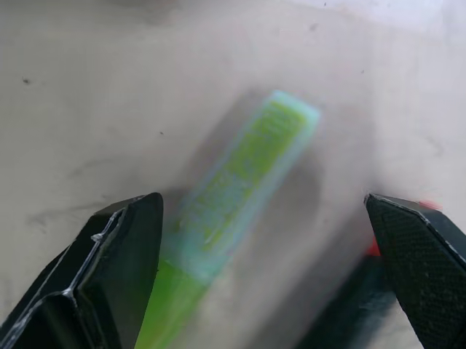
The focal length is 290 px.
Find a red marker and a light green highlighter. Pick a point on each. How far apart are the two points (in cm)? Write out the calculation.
Red marker: pixel (357, 297), depth ~ 9.8 cm
Light green highlighter: pixel (244, 179), depth ~ 10.3 cm
Offset across the image ~ 5.6 cm
Depth offset = 10.3 - 9.8 = 0.5 cm
Total distance = sqrt(offset across the image**2 + depth offset**2) = sqrt(5.6**2 + 0.5**2) = 5.6 cm
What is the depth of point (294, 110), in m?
0.12
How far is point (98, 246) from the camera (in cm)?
6.2
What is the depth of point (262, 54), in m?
0.13
